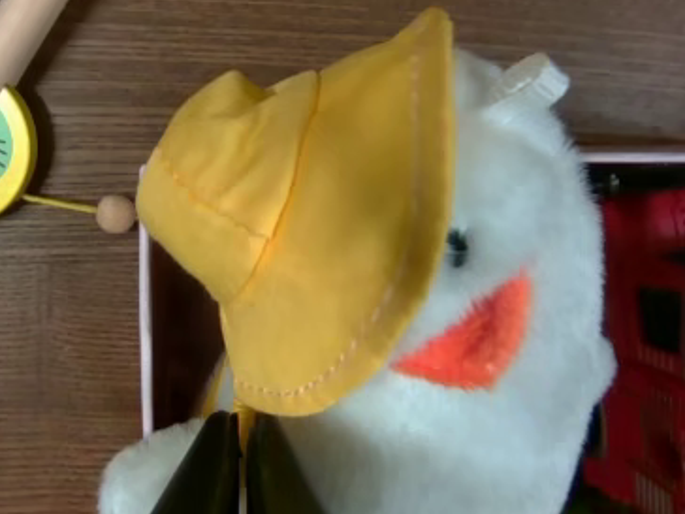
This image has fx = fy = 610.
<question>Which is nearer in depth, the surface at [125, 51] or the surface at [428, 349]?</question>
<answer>The surface at [428, 349] is nearer.</answer>
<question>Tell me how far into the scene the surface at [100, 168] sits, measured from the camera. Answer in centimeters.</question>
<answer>18.3 cm, roughly.</answer>
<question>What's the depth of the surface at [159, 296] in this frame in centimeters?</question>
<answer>Depth: 18.9 cm.</answer>
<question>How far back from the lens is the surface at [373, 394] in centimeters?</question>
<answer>Maybe 9.0 cm.</answer>
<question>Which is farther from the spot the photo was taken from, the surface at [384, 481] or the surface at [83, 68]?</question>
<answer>The surface at [83, 68] is further away.</answer>
